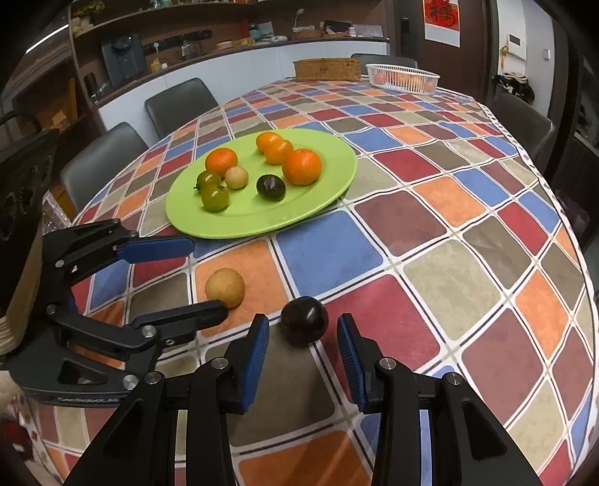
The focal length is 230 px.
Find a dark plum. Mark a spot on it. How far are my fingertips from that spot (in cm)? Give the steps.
Where the fingertips would meet: at (304, 321), depth ≈ 12.9 cm
Dark plum: at (304, 321), depth ≈ 12.3 cm
Ahead = object depth - fingertip depth = 12.3 - 12.9 = -0.6 cm
Right of the fingertips ≈ 0.0 cm
Down from the fingertips ≈ -0.2 cm
Total distance = √(ahead² + right² + down²) = √((-0.6)² + 0.0² + (-0.2)²) = 0.6 cm
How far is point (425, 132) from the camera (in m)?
0.31
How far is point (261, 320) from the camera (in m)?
0.11
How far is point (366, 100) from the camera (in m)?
0.45
